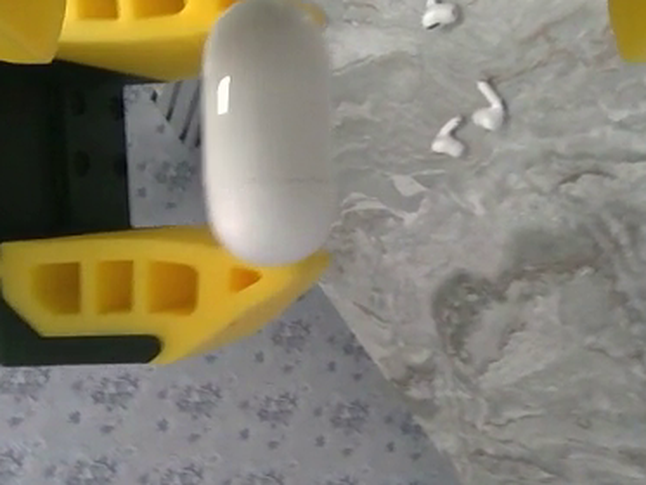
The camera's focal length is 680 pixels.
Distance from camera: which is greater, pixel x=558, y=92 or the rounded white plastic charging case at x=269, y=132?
pixel x=558, y=92
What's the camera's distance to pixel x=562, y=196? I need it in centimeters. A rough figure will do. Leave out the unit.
44
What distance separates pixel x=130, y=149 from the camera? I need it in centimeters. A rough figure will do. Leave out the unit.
82
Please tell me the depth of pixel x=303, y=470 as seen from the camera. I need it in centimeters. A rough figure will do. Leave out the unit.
76
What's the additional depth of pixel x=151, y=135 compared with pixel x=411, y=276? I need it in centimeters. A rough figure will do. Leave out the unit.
23
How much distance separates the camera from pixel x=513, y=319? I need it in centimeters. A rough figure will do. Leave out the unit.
53
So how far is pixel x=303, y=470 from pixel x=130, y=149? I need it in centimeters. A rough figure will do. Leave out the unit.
42
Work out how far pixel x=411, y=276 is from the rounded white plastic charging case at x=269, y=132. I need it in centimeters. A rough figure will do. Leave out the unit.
51
